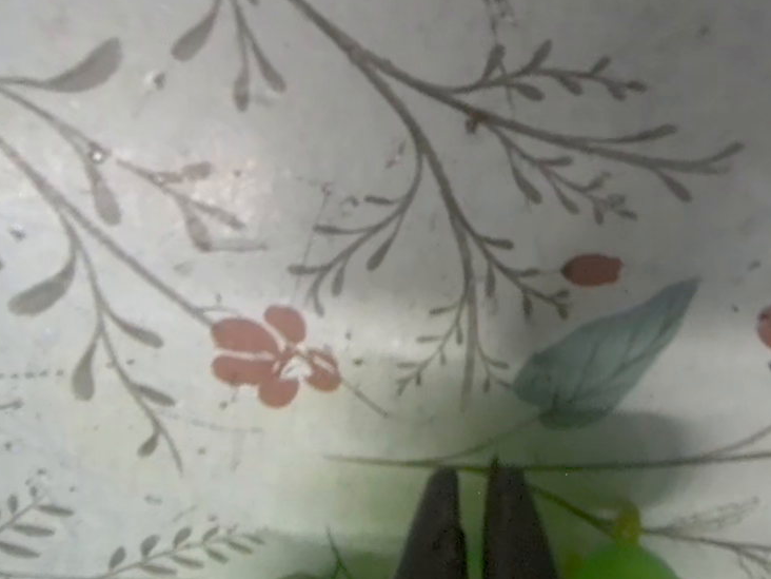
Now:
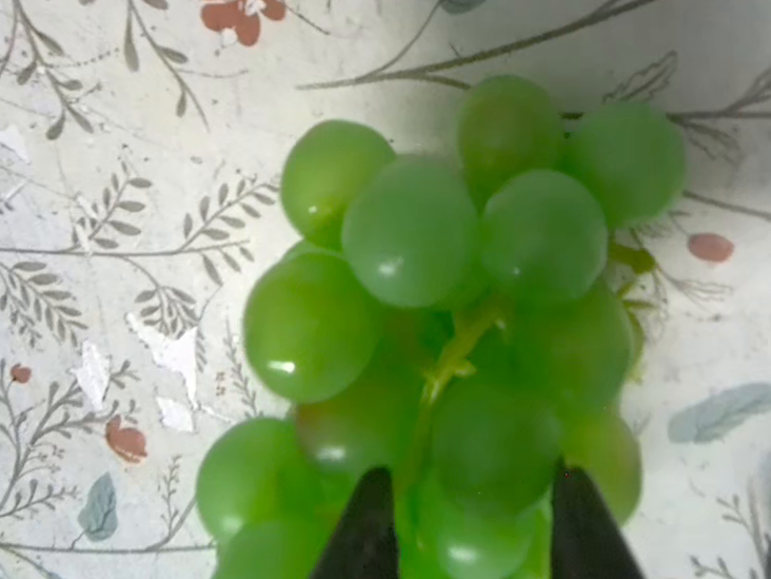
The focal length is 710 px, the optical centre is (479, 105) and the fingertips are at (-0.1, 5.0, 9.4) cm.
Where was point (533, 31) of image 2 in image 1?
[629, 458]
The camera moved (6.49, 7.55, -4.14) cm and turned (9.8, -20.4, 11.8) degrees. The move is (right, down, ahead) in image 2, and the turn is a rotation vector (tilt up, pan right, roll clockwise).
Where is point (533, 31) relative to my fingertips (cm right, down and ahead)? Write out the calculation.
Match in image 1: (629, 458)
Lens distortion: small
Corrected for the turn = (629, 458) rotated by (-9.8, 20.4, -11.8) degrees = (1081, 633)
Parallax in y = 633 - 31 = 602 px
Pixels from centre = 633 - 105 = 528 px
Depth = (focal length * move down - pixels from centre * move ahead) / parallax = (710 * 7.55 - 528 * (-4.14)) / 602 = (5360.5 - (-2185.92)) / 602 = 7546.42 / 602 = 12.5 cm
Right of the camera = (x - centre x) * depth / focal length = (533 - 479) * 12.5 / 710 = 1.0 cm
Down from the camera = (y - centre y) * depth / focal length = (31 - 105) * 12.5 / 710 = -1.3 cm
From the fingertips = (right, down, depth) - fingertips = (1.0, -1.3, 12.5) - (-0.1, 5.0, 9.4) = (1.1, -6.3, 3.1) cm
Would the fingertips close on that exact spot? no
